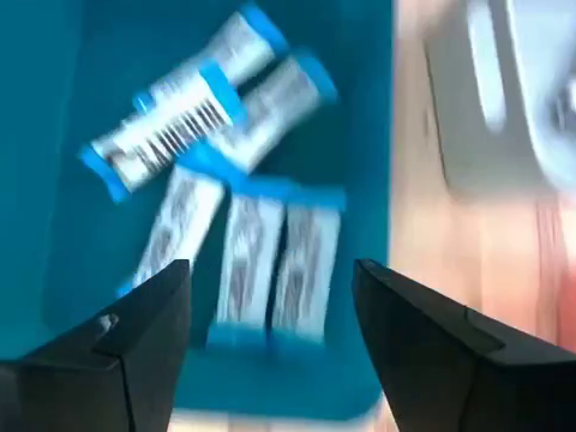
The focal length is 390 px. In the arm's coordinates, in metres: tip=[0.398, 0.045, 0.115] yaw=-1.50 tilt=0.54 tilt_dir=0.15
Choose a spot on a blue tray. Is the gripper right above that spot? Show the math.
Blue tray: pixel (21, 216)
Spot straight below the gripper: (274, 281)
Error right in the image ≈ -0.133 m
Error up in the image ≈ 0.033 m
Image right, in the arm's axes = (cos(yaw), sin(yaw)) = (cos(-1.50), sin(-1.50)) = (0.071, -0.997)
Image up, in the arm's axes = (-sin(yaw), cos(yaw)) = (0.997, 0.071)
Move = error right × image right + error up × image up = -0.133 × (0.071, -0.997) + 0.033 × (0.997, 0.071) = (0.023, 0.135) m
New position = tip + move = (0.398, 0.045) + (0.023, 0.135) = (0.421, 0.180) m
Distance to move = √(0.023² + 0.135²) = 0.137 m
Lined up (within 0.02 m)? 0.137 ≥ 0.02, so no
